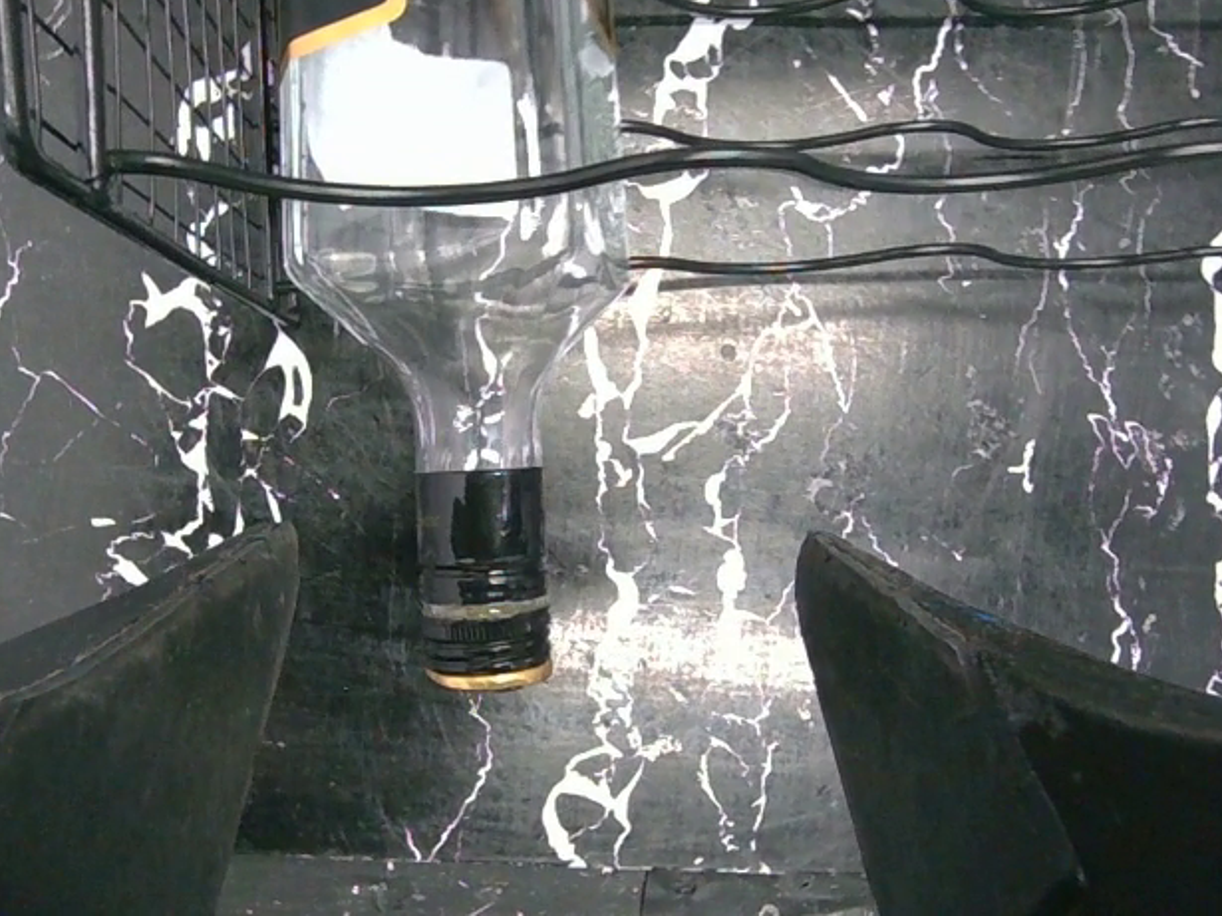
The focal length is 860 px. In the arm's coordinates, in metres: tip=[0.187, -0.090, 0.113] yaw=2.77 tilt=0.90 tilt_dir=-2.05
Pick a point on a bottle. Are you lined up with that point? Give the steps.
Bottle: pixel (446, 66)
Where the gripper would land if lowered straight down: (524, 533)
Offset right in the picture ≈ -0.018 m
Offset up in the picture ≈ 0.095 m
Picture right, in the arm's axes = (cos(yaw), sin(yaw)) = (cos(2.77), sin(2.77)) = (-0.932, 0.363)
Picture up, in the arm's axes = (-sin(yaw), cos(yaw)) = (-0.363, -0.932)
Move = offset right · picture right + offset up · picture up = -0.018 · (-0.932, 0.363) + 0.095 · (-0.363, -0.932) = (-0.018, -0.095) m
New position = tip + move = (0.187, -0.090) + (-0.018, -0.095) = (0.169, -0.185) m
Distance to move = √((-0.018)² + (-0.095)²) = 0.097 m
Lined up (within 0.02 m)? 0.097 ≥ 0.02, so no
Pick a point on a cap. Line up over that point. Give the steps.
Cap: pixel (481, 507)
Where the gripper would land if lowered straight down: (524, 533)
Offset right in the picture ≈ -0.009 m
Offset up in the picture ≈ 0.005 m
Picture right, in the arm's axes = (cos(yaw), sin(yaw)) = (cos(2.77), sin(2.77)) = (-0.932, 0.363)
Picture up, in the arm's axes = (-sin(yaw), cos(yaw)) = (-0.363, -0.932)
Move = offset right · picture right + offset up · picture up = -0.009 · (-0.932, 0.363) + 0.005 · (-0.363, -0.932) = (0.007, -0.008) m
New position = tip + move = (0.187, -0.090) + (0.007, -0.008) = (0.194, -0.098) m
Distance to move = √(0.007² + (-0.008)²) = 0.011 m
Lined up before moving (within 0.02 m)? 0.011 < 0.02, so yes
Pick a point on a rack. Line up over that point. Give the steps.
Rack: pixel (171, 169)
Where the gripper would land if lowered straight down: (524, 533)
Offset right in the picture ≈ -0.056 m
Offset up in the picture ≈ 0.056 m
Picture right, in the arm's axes = (cos(yaw), sin(yaw)) = (cos(2.77), sin(2.77)) = (-0.932, 0.363)
Picture up, in the arm's axes = (-sin(yaw), cos(yaw)) = (-0.363, -0.932)
Move = offset right · picture right + offset up · picture up = -0.056 · (-0.932, 0.363) + 0.056 · (-0.363, -0.932) = (0.032, -0.073) m
New position = tip + move = (0.187, -0.090) + (0.032, -0.073) = (0.219, -0.163) m
Distance to move = √(0.032² + (-0.073)²) = 0.080 m
Lined up before moving (within 0.02 m)? 0.080 ≥ 0.02, so no
